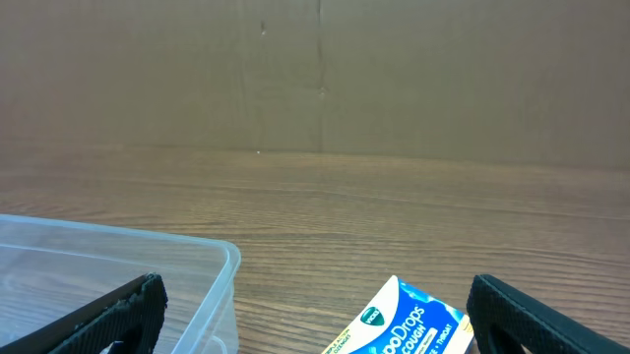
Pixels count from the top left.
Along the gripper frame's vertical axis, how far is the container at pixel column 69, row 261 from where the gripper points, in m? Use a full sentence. For the arm to point straight at the container at pixel column 69, row 261, its up/down shift in gripper coordinates is 0.120 metres down.
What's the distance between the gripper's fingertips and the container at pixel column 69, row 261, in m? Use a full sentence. The separation between the fingertips and the container at pixel column 69, row 261 measures 0.298 metres.
